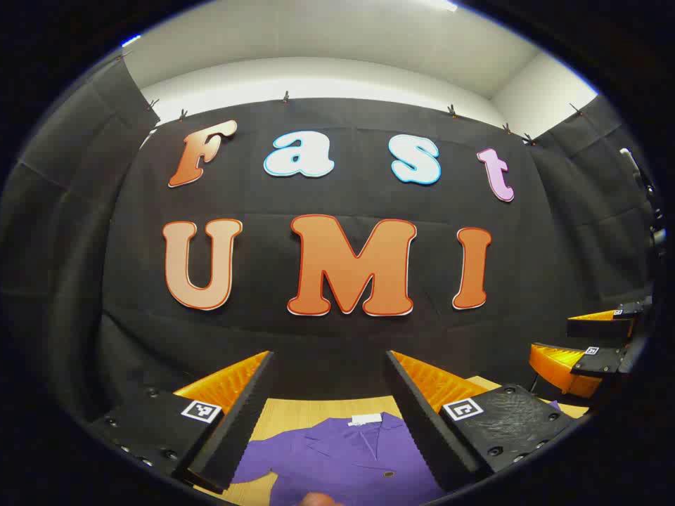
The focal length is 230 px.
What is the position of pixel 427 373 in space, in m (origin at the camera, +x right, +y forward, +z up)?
(0.053, 0.105, -0.078)

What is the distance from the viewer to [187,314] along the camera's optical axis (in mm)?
626

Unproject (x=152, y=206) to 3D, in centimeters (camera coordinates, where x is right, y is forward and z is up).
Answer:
(-72.4, 64.7, 21.4)

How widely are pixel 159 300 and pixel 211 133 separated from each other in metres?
0.775

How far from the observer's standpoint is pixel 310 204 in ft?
2.245

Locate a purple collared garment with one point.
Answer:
(336, 457)

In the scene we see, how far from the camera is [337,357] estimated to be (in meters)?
0.658

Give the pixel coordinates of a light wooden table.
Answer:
(301, 411)

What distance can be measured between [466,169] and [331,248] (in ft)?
2.132

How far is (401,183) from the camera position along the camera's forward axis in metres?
0.709

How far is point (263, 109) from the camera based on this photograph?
2.343 ft

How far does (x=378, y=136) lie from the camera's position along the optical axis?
2.375ft

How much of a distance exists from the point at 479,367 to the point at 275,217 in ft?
3.417

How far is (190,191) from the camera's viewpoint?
0.666 m

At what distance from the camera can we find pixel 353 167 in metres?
0.706

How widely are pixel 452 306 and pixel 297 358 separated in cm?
56.2
